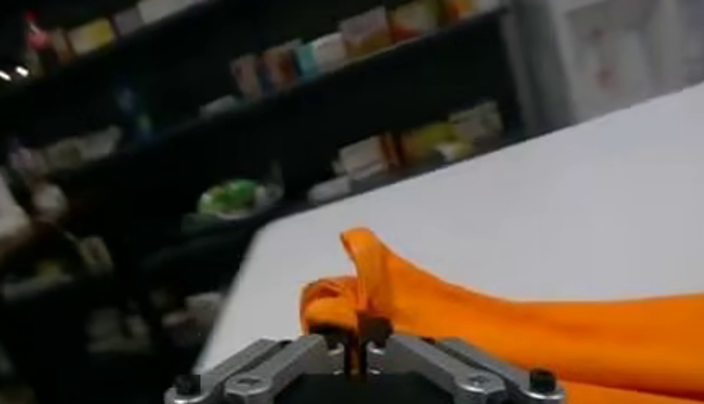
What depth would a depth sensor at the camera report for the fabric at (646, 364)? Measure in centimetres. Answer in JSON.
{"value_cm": 25}
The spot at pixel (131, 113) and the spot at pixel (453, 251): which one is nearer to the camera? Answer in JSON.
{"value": "spot at pixel (453, 251)"}
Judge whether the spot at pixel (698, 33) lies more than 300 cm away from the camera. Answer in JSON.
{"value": false}
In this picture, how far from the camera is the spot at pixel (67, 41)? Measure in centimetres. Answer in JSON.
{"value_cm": 163}
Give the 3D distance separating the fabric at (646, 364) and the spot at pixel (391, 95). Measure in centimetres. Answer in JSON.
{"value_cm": 161}
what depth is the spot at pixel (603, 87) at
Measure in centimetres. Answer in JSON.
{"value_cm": 146}
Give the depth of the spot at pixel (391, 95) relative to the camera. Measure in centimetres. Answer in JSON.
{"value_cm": 180}
